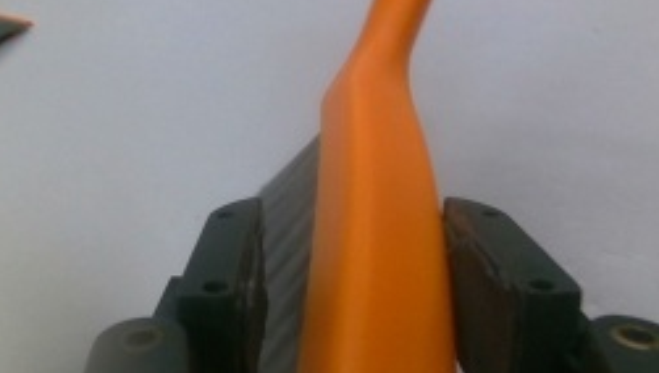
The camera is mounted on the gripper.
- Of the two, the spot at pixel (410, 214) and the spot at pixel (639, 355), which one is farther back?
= spot at pixel (410, 214)
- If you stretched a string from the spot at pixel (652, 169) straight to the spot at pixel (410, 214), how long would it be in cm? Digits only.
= 14.0
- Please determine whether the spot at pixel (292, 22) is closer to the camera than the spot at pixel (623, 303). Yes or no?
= no
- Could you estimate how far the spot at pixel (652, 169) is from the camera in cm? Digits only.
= 20.2
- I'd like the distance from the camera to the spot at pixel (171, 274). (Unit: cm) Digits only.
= 17.9
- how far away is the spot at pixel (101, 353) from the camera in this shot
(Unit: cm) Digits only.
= 6.6
